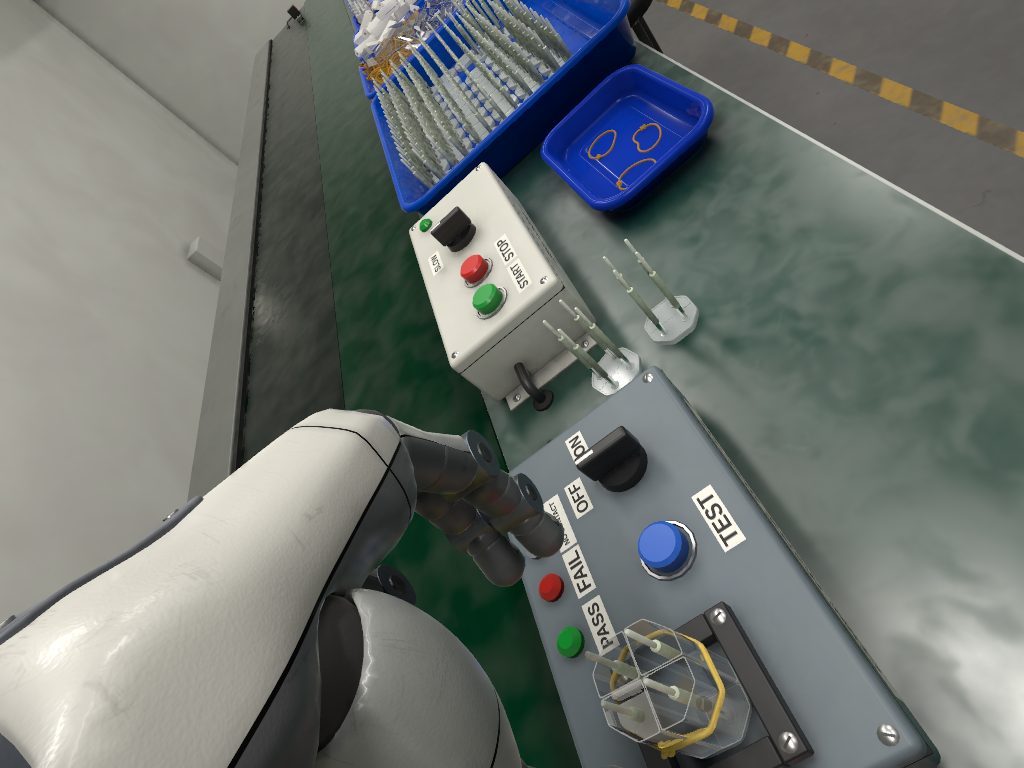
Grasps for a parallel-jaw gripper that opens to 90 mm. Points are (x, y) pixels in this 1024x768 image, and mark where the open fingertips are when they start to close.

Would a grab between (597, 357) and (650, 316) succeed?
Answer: No

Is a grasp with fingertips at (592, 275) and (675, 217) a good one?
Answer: No

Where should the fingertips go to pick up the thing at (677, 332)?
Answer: [[617, 306], [670, 264]]

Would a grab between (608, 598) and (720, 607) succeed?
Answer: No

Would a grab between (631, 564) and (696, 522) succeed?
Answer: Yes

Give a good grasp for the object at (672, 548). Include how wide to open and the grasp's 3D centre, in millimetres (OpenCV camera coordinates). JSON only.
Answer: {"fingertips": [[639, 589], [693, 510]], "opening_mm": 44, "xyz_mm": [72, 77, 292]}

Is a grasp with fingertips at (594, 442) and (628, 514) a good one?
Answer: Yes

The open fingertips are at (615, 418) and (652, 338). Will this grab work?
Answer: No

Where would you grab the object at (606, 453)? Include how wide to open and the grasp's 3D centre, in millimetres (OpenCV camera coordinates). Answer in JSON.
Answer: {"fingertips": [[603, 509], [643, 419]], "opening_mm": 52, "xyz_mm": [58, 42, 326]}

